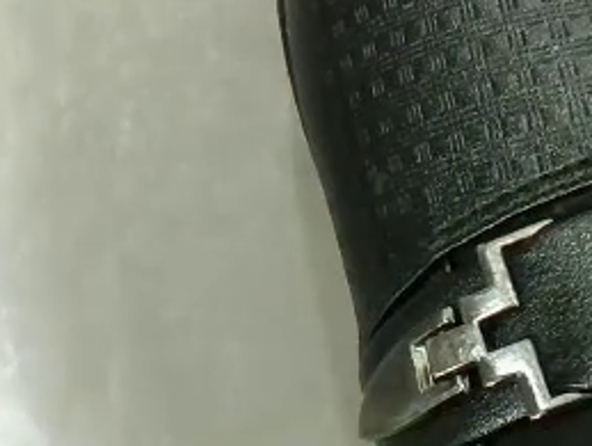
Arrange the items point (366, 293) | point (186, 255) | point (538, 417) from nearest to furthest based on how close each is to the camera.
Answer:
point (538, 417)
point (366, 293)
point (186, 255)

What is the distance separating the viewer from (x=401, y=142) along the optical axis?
11.6 cm

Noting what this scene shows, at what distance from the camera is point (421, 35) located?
114 mm

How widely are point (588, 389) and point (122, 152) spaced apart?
0.290 feet

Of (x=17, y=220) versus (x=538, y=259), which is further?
(x=17, y=220)

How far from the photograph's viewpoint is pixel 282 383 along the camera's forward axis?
0.159 metres

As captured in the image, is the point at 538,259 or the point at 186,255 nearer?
the point at 538,259

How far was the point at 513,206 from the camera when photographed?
0.342 ft

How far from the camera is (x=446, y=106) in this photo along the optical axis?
0.365ft

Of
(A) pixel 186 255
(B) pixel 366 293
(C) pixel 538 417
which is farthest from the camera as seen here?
(A) pixel 186 255

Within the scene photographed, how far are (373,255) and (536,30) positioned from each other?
0.040 metres

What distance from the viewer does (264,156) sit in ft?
0.493

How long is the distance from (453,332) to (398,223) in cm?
1.9

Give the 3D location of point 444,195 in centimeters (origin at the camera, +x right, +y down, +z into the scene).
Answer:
(2.0, -0.4, 11.1)

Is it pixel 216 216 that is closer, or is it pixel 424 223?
pixel 424 223

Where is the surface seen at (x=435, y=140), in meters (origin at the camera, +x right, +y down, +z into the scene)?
(0.019, -0.011, 0.112)

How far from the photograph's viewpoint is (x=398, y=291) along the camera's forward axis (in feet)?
0.381

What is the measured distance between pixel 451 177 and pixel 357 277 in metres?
0.025

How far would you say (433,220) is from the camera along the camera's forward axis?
0.112 meters

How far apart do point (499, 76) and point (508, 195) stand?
16mm

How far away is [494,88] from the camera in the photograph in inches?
4.22

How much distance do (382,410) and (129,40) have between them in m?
0.077

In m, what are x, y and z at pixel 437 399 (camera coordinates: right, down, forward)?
(0.019, 0.023, 0.106)
